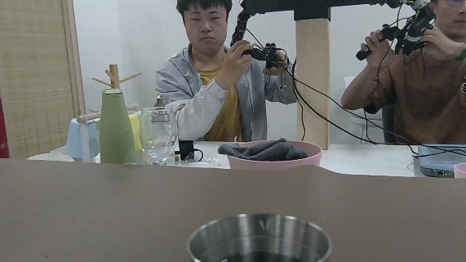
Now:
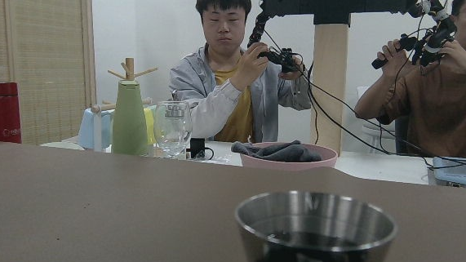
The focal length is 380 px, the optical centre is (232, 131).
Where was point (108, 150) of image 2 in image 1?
[97, 159]
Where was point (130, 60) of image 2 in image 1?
[114, 67]
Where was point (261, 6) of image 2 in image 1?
[242, 4]
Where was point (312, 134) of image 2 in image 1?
[299, 128]
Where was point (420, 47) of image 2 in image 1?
[402, 36]
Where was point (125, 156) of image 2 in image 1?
[111, 165]
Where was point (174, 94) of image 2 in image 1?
[159, 99]
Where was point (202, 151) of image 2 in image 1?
[192, 153]
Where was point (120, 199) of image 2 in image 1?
[107, 211]
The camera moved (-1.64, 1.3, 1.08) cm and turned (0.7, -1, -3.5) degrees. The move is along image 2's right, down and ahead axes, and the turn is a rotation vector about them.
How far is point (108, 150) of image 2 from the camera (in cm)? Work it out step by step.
In image 1: (97, 159)
Lens distortion: small
Corrected for the turn = (97, 159) rotated by (-0.7, 1, 3.5) degrees = (103, 155)
Shift in x = 103 - 108 = -5 px, too small to triangulate
Depth by eye ≈ 90.5 cm
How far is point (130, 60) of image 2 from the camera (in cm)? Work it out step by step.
In image 1: (114, 67)
Lens distortion: small
Corrected for the turn = (114, 67) rotated by (-0.7, 1, 3.5) degrees = (125, 65)
Shift in x = 125 - 130 = -5 px, too small to triangulate
Depth by eye ≈ 110.5 cm
